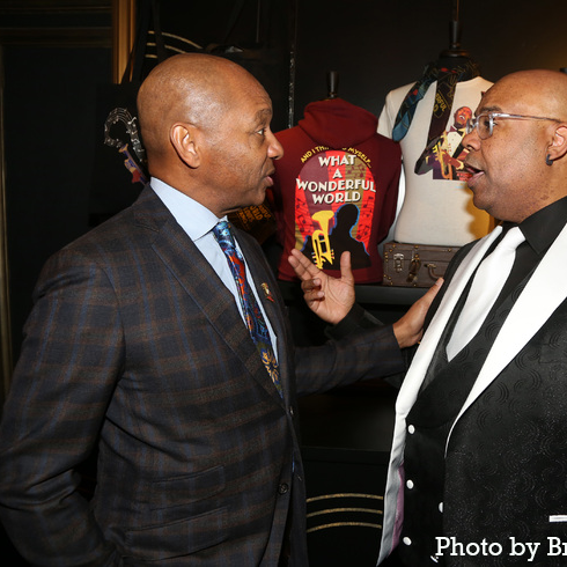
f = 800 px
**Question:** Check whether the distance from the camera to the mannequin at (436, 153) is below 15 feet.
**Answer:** yes

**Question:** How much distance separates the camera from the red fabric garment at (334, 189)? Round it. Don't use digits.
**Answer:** eight feet

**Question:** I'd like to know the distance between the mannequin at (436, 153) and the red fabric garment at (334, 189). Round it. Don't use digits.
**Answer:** one foot

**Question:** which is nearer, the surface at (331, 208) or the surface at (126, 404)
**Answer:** the surface at (126, 404)

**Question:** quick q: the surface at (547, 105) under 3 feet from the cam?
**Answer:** no

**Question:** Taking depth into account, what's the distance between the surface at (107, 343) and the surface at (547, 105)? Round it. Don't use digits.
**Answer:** four feet

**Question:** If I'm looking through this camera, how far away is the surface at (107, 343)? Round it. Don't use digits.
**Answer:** five feet

